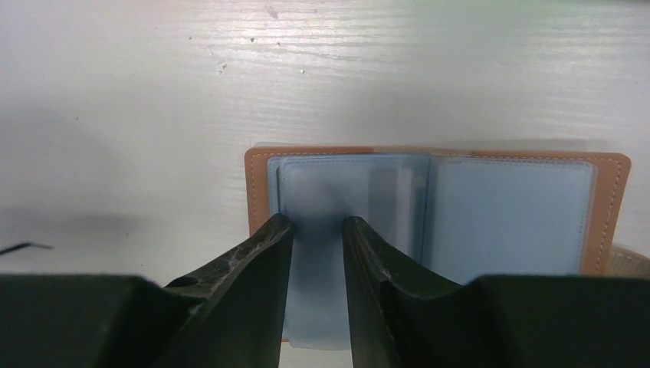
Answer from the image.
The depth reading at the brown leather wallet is fourteen centimetres.
